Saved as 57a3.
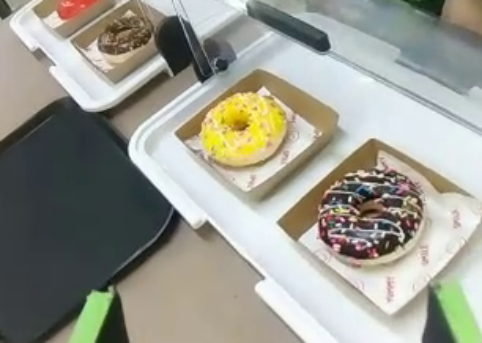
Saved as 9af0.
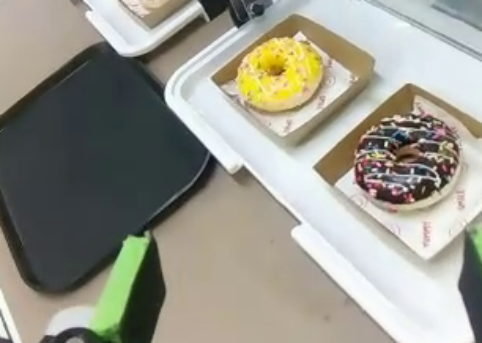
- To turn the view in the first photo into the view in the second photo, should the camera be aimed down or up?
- down
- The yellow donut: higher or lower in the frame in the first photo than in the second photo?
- lower
